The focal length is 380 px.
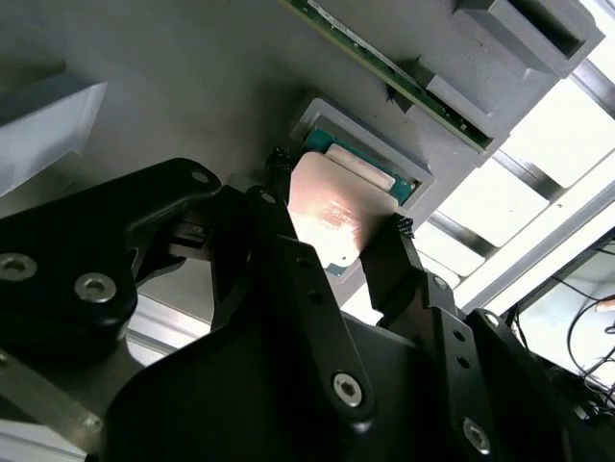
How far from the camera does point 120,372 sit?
0.062m

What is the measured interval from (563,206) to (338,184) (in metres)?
0.116

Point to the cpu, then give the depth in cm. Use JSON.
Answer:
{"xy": [332, 217], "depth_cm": 14.7}

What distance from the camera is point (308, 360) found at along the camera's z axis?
6.4 cm

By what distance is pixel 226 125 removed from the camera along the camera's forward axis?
15.1cm

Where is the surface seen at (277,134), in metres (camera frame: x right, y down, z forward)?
(-0.011, -0.038, 0.152)

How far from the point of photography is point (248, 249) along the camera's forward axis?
3.88 inches

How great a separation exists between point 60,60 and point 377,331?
0.477ft

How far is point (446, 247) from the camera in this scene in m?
0.191

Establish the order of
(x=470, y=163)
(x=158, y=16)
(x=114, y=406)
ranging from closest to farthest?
(x=114, y=406)
(x=158, y=16)
(x=470, y=163)

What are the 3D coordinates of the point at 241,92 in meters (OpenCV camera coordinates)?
(-0.024, -0.051, 0.144)

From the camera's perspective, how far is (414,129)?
150 millimetres

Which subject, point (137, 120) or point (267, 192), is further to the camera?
point (137, 120)

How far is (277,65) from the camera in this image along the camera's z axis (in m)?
0.138

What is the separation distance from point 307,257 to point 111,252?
4.1cm

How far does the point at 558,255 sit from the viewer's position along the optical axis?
0.192 m

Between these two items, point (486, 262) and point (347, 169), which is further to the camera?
point (486, 262)

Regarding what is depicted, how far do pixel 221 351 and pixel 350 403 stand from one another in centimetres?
2.4
